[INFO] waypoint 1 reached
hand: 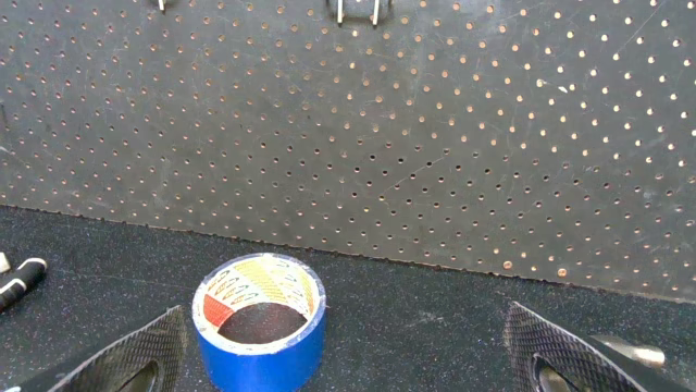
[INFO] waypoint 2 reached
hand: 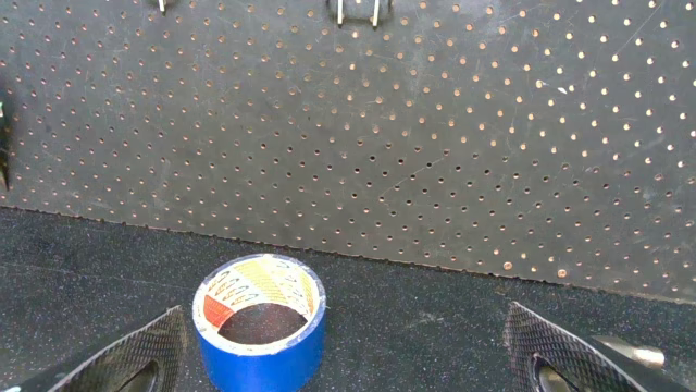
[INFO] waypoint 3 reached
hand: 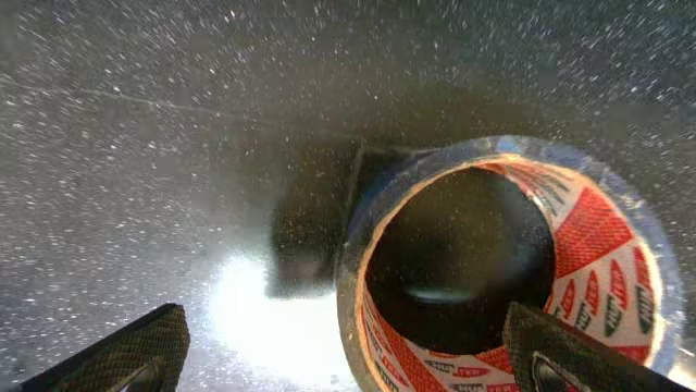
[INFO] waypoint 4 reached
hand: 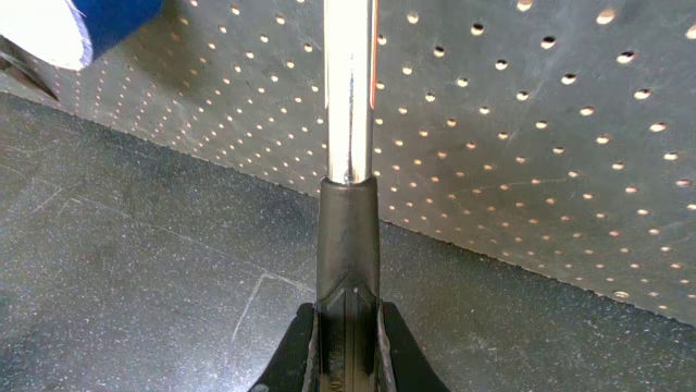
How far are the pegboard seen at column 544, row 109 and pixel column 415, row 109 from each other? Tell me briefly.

Close to 5.8 centimeters.

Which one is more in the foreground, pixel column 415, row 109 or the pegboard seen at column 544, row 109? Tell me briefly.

The pegboard seen at column 544, row 109, I think.

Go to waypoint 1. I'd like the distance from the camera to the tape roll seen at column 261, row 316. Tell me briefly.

Depth: 29.4 centimeters.

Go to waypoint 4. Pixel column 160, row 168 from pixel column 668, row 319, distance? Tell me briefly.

About 43.6 centimeters, straight-line.

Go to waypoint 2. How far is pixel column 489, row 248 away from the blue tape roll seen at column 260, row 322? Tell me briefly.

About 21.9 centimeters.

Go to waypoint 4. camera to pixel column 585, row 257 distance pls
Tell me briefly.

22.6 centimeters from the camera.

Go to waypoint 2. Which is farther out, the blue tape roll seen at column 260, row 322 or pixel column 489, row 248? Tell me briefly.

It's pixel column 489, row 248.

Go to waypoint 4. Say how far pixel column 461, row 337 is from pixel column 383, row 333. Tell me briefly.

My estimate is 20.8 centimeters.

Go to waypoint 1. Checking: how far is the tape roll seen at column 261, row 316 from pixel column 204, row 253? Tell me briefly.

Approximately 10.3 centimeters.

